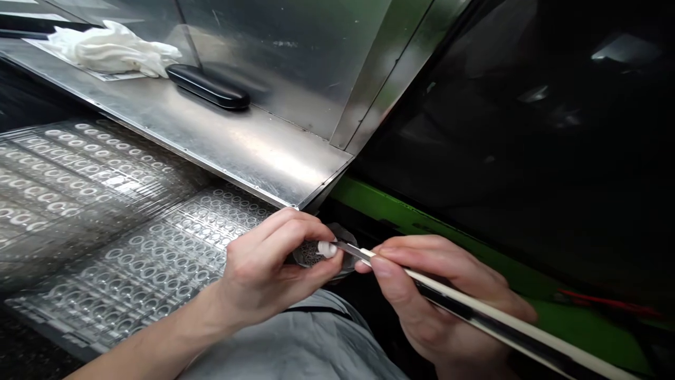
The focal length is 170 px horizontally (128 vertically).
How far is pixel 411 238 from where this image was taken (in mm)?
120

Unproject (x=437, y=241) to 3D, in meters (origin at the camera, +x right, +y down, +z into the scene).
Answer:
(0.070, 0.045, 0.113)

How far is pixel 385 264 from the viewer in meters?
0.107

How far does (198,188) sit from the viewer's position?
0.516 metres

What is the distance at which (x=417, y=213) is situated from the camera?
527 mm

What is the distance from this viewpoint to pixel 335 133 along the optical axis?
0.245m

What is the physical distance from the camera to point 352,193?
61.3 cm

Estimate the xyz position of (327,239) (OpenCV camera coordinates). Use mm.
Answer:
(-7, 52, 135)

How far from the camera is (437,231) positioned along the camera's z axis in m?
0.583

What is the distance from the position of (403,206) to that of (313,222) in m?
0.474

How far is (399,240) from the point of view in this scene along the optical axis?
123 millimetres

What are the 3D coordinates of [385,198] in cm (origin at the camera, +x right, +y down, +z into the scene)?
(16.4, 2.9, 53.2)

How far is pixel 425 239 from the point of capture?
116 mm
